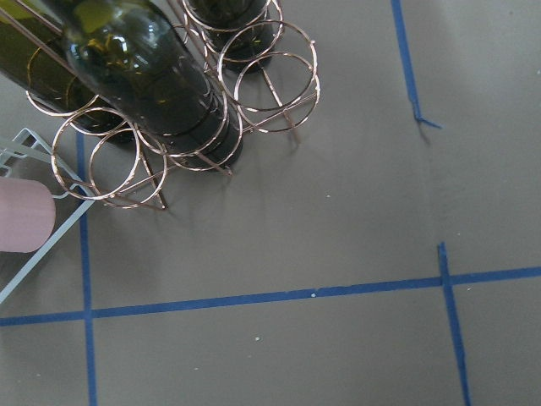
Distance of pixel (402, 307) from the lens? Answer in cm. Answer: 40.7 cm.
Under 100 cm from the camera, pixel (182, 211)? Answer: Yes.
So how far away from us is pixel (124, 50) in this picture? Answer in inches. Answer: 9.5 in.
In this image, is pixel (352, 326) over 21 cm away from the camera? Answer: Yes.
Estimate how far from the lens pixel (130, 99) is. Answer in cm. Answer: 26.7 cm.
